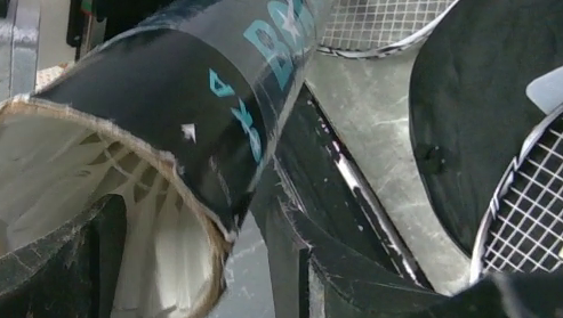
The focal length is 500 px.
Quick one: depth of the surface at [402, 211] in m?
About 0.401 m
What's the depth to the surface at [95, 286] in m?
About 0.110 m
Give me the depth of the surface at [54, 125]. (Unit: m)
About 0.109 m
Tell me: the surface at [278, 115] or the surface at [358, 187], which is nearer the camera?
The surface at [278, 115]
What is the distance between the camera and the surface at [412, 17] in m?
About 0.409 m
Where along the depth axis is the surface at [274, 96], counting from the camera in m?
About 0.150 m
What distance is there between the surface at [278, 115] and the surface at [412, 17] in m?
About 0.295 m
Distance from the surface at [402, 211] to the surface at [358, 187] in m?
About 0.044 m
